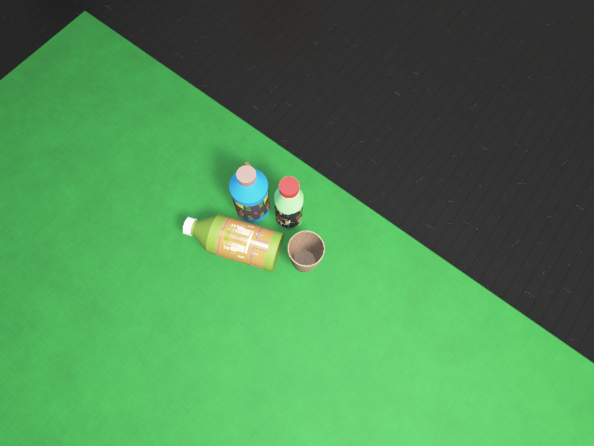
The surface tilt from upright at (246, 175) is 90°.
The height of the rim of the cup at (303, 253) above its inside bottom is 3 inches.
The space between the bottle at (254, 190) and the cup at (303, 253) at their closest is 3 inches.
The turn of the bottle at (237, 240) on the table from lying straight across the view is 17°.
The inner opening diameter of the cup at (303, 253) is 2 inches.
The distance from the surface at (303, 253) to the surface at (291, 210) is 4 inches.
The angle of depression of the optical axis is 71°.
